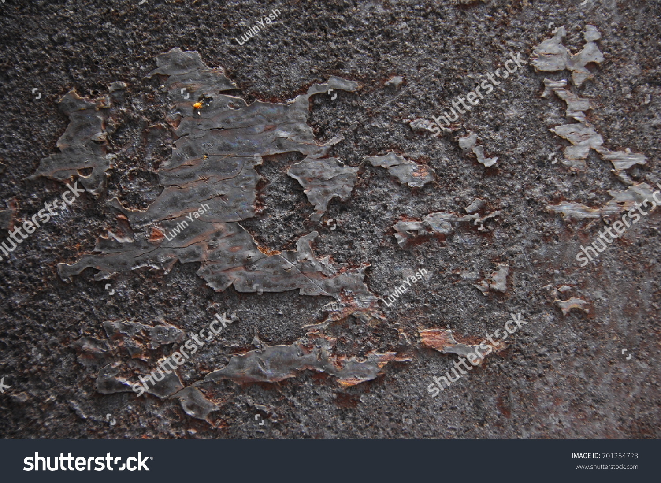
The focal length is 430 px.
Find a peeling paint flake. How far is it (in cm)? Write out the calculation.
Position in the image: (232, 194)
Edges: (153, 72), (346, 315)
Span in pixels = sqrt((346 - 153)**2 + (315 - 72)**2) = 310 px
Actual span ~ 17.0 cm
Depth = focal length * actual span / span in pixels = 430 * 17.0 / 310 = 23.6 cm
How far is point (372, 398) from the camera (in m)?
0.241
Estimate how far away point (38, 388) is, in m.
0.235
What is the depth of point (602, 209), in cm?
24.0
